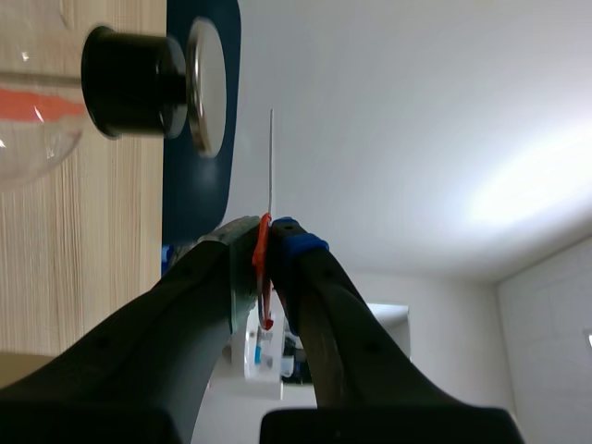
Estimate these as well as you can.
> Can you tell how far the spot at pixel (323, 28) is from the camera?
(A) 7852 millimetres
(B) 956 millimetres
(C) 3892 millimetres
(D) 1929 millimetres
B
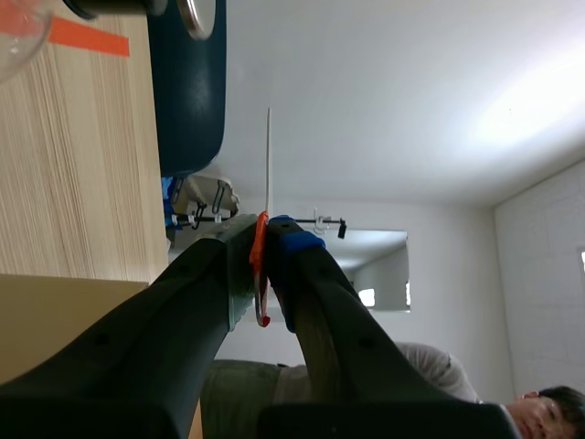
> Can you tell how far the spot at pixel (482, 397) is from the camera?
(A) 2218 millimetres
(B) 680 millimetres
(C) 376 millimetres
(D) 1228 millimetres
A
